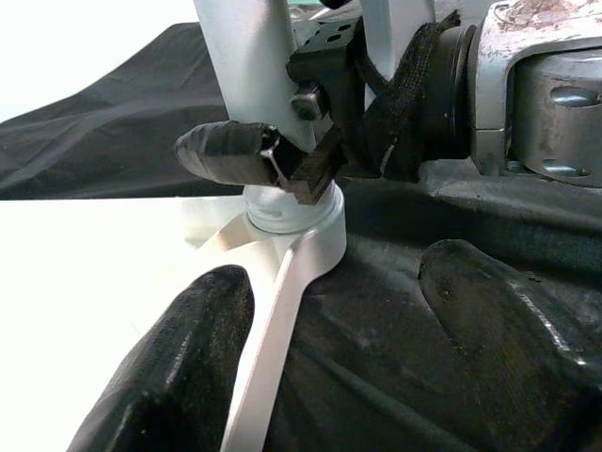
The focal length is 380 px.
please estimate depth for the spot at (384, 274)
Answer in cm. 21.4
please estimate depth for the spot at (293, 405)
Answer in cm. 16.8
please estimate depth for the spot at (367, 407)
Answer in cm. 16.3
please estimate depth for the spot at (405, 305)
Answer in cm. 19.7
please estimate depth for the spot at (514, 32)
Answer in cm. 10.6
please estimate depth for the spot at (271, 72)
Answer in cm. 15.6
